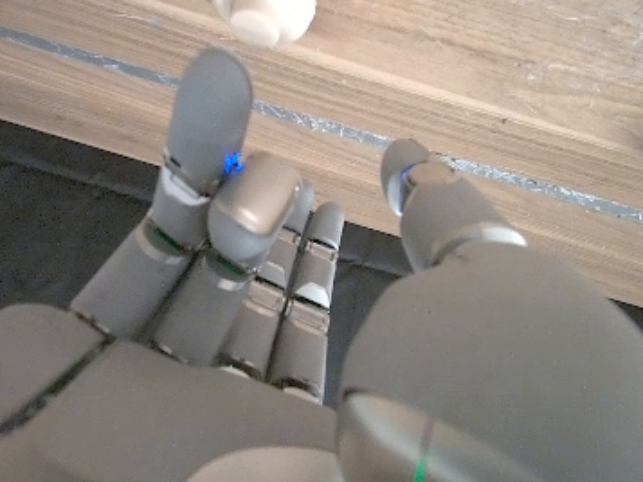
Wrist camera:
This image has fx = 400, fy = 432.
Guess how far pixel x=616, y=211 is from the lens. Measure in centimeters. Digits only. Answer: 36.0
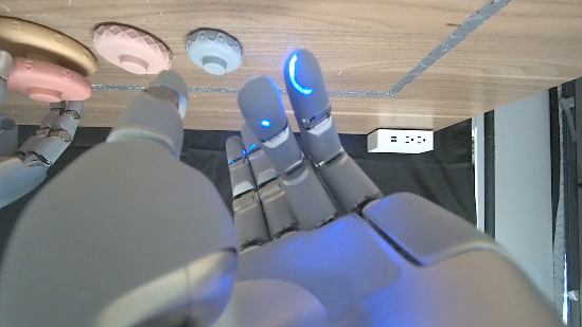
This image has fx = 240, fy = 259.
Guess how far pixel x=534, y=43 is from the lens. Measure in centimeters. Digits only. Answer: 26.7
